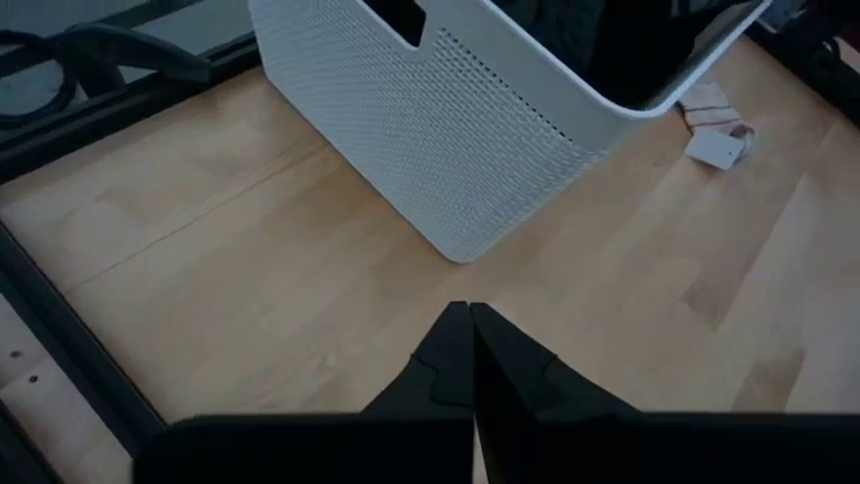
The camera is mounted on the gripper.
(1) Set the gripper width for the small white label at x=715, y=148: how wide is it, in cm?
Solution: That'd be about 3.8 centimetres.
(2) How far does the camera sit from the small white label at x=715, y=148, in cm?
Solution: About 49.1 centimetres from the camera.
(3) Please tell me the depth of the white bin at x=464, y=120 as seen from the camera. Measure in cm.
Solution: Somewhere near 22.9 centimetres.
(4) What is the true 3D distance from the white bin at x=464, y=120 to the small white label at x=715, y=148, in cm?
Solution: Around 40.5 centimetres.
